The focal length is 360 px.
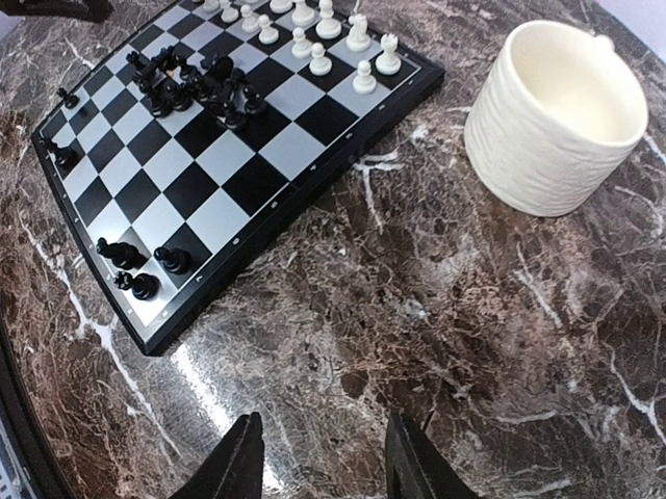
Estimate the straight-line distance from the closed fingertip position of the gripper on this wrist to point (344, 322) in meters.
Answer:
0.113

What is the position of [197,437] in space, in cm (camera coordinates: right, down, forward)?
(-8.0, 11.8, 19.6)

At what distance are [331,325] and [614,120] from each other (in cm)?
21.3

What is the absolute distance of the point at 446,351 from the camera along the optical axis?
0.636 ft

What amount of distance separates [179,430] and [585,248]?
0.295m

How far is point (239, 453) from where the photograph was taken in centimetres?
7.4

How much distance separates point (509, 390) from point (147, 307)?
0.749 feet

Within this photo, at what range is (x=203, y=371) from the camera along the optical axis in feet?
0.678

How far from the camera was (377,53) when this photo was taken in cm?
23.6

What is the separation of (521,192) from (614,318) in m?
0.112

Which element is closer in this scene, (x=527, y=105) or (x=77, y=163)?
(x=527, y=105)

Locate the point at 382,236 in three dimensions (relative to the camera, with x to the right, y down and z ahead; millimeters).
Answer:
(36, -8, 217)

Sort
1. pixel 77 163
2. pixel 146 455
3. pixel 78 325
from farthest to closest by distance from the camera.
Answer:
pixel 77 163, pixel 78 325, pixel 146 455

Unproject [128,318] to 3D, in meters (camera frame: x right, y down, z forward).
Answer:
(-0.126, 0.044, 0.204)

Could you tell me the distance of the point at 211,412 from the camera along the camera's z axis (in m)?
0.199

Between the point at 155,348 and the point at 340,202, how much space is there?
0.150 meters

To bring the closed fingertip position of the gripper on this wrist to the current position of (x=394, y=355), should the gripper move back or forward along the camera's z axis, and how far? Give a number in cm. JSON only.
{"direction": "forward", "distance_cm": 10.4}

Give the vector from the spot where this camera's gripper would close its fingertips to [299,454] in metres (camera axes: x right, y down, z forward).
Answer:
(-0.015, 0.069, 0.094)

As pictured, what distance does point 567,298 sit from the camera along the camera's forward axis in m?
0.191

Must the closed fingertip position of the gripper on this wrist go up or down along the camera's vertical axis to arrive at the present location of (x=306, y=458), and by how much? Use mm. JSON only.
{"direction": "down", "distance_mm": 71}

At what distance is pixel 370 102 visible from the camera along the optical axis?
0.738ft

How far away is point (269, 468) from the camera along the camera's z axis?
186 millimetres

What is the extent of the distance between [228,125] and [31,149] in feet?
0.857

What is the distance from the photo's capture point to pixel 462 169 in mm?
222

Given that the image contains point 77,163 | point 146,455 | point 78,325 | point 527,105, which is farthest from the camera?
point 77,163

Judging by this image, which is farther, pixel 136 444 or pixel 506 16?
pixel 506 16
